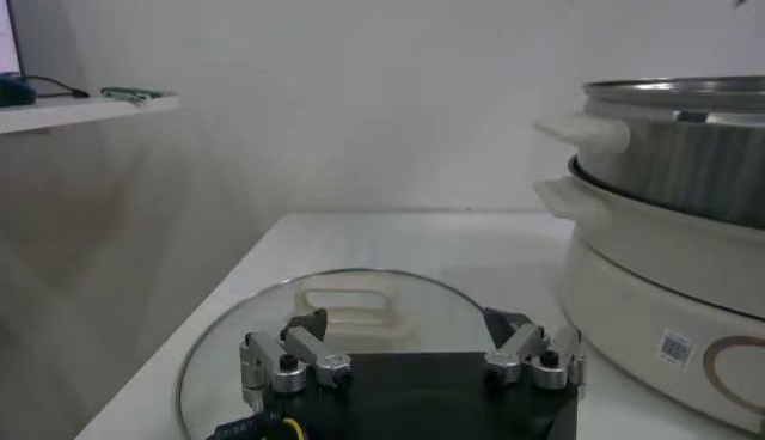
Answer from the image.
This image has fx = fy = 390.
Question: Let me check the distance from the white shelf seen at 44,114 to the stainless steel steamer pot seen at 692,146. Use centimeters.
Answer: 53.5 cm

